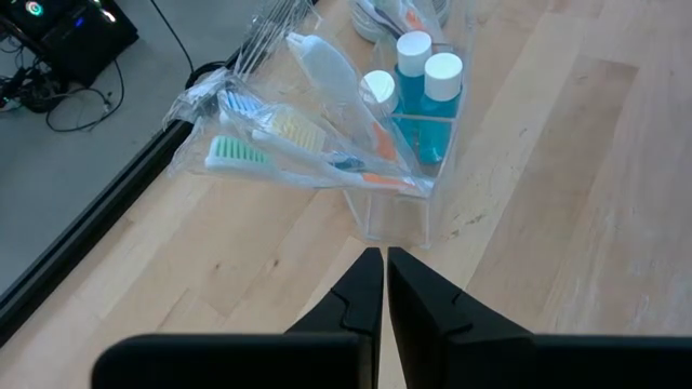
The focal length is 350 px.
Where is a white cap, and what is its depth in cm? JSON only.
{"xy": [443, 65], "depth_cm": 21.1}
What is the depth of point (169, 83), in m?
1.796
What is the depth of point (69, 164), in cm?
166.7
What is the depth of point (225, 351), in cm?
3.6
